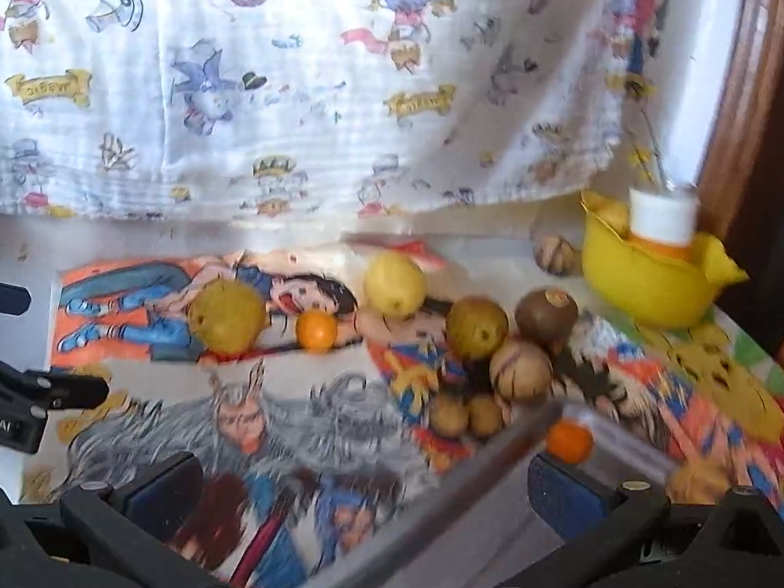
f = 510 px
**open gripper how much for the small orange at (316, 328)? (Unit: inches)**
It's about 1.2 inches across.

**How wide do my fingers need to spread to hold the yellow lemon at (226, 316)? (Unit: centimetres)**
5.3 centimetres wide.

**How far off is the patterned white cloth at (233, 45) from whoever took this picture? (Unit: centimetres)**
Close to 31.9 centimetres.

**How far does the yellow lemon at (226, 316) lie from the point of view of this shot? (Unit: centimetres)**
Estimated at 34.2 centimetres.

